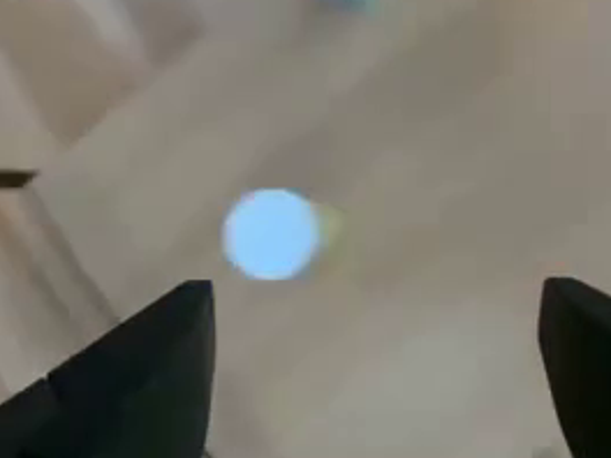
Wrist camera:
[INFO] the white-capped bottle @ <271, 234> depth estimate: 21.4 cm.
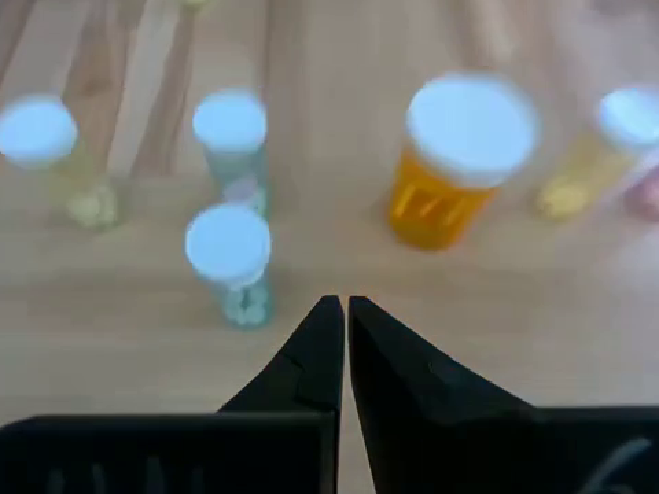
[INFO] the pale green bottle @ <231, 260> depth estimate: 13.1 cm.
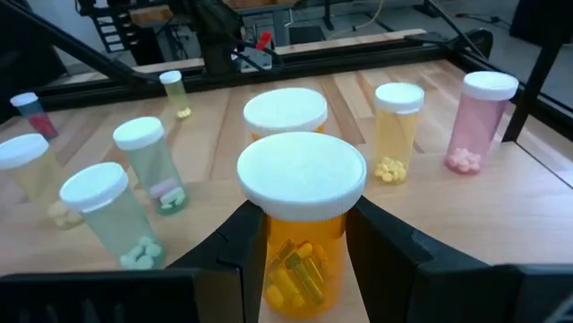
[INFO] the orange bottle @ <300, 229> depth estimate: 9.5 cm.
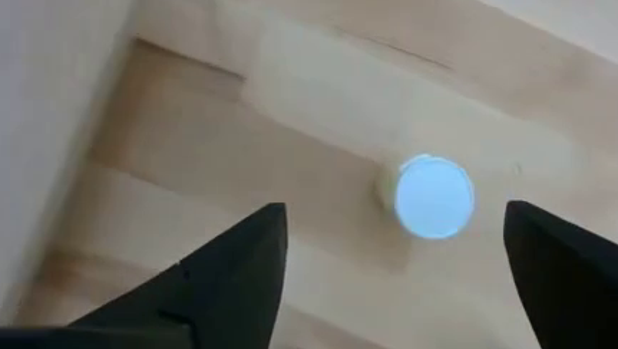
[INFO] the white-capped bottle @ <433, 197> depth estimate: 14.8 cm.
